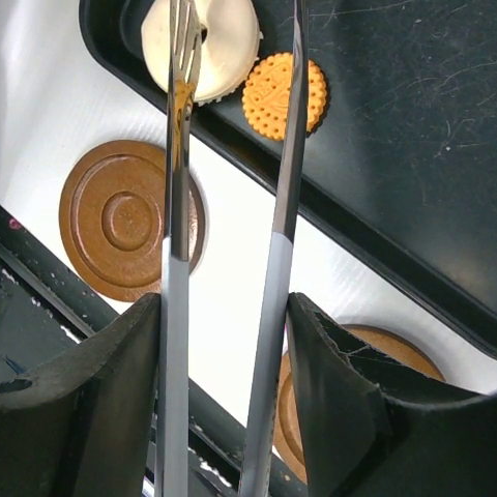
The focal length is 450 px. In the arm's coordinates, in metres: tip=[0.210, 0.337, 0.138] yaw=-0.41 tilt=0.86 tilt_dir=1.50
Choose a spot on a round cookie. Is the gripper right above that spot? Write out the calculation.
Round cookie: pixel (268, 82)
Going straight down, the gripper lands at: (303, 258)
Offset right in the picture ≈ -0.017 m
Offset up in the picture ≈ 0.102 m
Picture right, in the arm's axes = (cos(yaw), sin(yaw)) = (cos(-0.41), sin(-0.41)) = (0.917, -0.399)
Picture up, in the arm's axes = (-sin(yaw), cos(yaw)) = (0.399, 0.917)
Move = offset right × picture right + offset up × picture up = -0.017 × (0.917, -0.399) + 0.102 × (0.399, 0.917) = (0.025, 0.100) m
Target = tip + move = (0.210, 0.337) + (0.025, 0.100) = (0.235, 0.437) m
Length of the move = √(0.025² + 0.100²) = 0.103 m
Lined up (within 0.02 m)? 0.103 ≥ 0.02, so no
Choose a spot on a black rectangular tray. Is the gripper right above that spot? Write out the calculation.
Black rectangular tray: pixel (485, 185)
Going straight down, the gripper lands at: (303, 258)
Offset right in the picture ≈ 0.095 m
Offset up in the picture ≈ 0.042 m
Picture right, in the arm's axes = (cos(yaw), sin(yaw)) = (cos(-0.41), sin(-0.41)) = (0.917, -0.399)
Picture up, in the arm's axes = (-sin(yaw), cos(yaw)) = (0.399, 0.917)
Move = offset right × picture right + offset up × picture up = 0.095 × (0.917, -0.399) + 0.042 × (0.399, 0.917) = (0.104, 0.001) m
Target = tip + move = (0.210, 0.337) + (0.104, 0.001) = (0.314, 0.338) m
Length of the move = √(0.104² + 0.001²) = 0.104 m
Lined up (within 0.02 m)? 0.104 ≥ 0.02, so no
